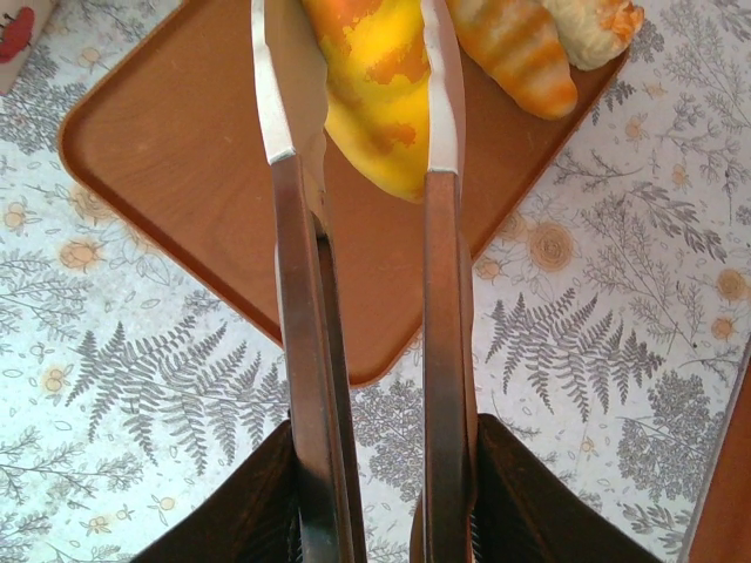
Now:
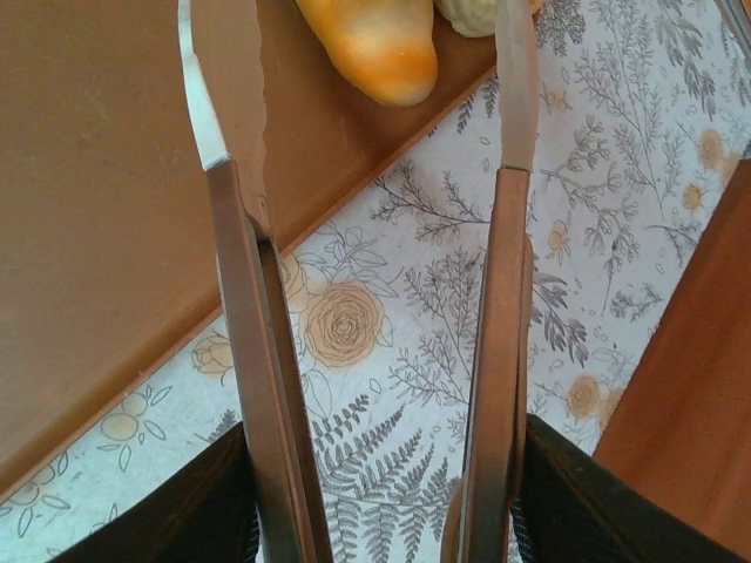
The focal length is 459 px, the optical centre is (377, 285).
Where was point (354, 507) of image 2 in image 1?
[579, 359]
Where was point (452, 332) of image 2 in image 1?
[618, 245]
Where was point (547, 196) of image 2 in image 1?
[663, 150]
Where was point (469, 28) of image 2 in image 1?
[589, 66]
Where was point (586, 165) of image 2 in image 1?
[688, 125]
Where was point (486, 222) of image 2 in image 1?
[624, 174]
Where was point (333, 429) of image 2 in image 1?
[557, 310]
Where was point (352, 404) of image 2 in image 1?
[565, 293]
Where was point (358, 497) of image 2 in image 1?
[580, 353]
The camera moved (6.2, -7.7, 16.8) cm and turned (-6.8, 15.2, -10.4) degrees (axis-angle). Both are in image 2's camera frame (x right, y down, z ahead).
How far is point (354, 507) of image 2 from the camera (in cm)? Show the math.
Match in image 1: (579, 359)
Lens distortion: small
Corrected for the turn = (579, 359) rotated by (6.8, -15.2, 10.4) degrees = (435, 322)
Shift in y = 322 - 507 = -185 px
Pixels from centre = 322 - 285 = 37 px
Depth = (focal length · move down - pixels from centre · move ahead) / shift = (459 · (-7.7) - 37 · 16.8) / (-185) = (-3534.3 - 621.6) / (-185) = -4155.9 / (-185) = 22.5 cm
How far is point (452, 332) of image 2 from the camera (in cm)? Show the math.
Match in image 1: (618, 245)
Lens distortion: small
Corrected for the turn = (618, 245) rotated by (6.8, -15.2, 10.4) degrees = (489, 226)
Shift in y = 226 - 332 = -106 px
Pixels from centre = 226 - 285 = -59 px
Depth = (focal length · move down - pixels from centre · move ahead) / shift = (459 · (-7.7) - (-59) · 16.8) / (-106) = (-3534.3 - (-991.2)) / (-106) = -2543.1 / (-106) = 24.0 cm
